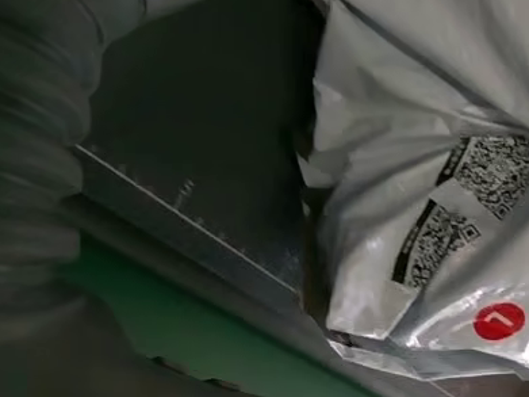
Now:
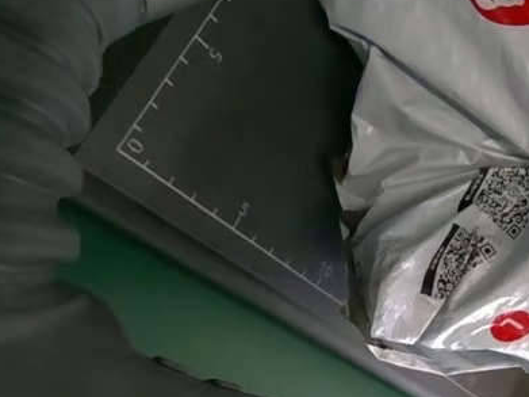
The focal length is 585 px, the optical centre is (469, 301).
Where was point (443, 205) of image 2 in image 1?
[417, 179]
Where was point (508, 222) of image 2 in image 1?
[495, 202]
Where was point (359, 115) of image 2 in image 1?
[322, 81]
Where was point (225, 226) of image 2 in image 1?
[166, 208]
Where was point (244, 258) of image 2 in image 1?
[188, 242]
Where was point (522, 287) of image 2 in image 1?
[510, 275]
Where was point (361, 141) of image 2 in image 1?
[326, 111]
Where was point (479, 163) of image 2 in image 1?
[460, 132]
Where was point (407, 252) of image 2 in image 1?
[373, 231]
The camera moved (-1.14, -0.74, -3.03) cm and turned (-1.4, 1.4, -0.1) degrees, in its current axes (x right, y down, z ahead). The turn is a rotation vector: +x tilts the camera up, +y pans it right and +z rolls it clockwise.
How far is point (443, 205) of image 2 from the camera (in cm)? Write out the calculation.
Same point in image 1: (417, 179)
Lens distortion: small
Without the rotation = (417, 179) rotated by (1.4, -1.4, 0.1) degrees = (402, 164)
Disparity in x = 402 - 443 = -41 px
Pixels from centre = 402 - 469 = -67 px
Depth = (focal length * move right - pixels from centre * move ahead) / disparity = (585 * (-1.14) - (-67) * (-3.03)) / (-41) = (-666.9 - 203.01) / (-41) = -869.91 / (-41) = 21.2 cm
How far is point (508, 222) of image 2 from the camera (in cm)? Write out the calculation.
Same point in image 1: (495, 202)
Lens distortion: small
Without the rotation = (495, 202) rotated by (1.4, -1.4, 0.1) degrees = (481, 187)
Disparity in y = 187 - 222 = -35 px
Pixels from centre = 187 - 301 = -114 px
Depth = (focal length * move down - pixels from centre * move ahead) / disparity = (585 * (-0.74) - (-114) * (-3.03)) / (-35) = (-432.9 - 345.42) / (-35) = -778.32 / (-35) = 22.2 cm
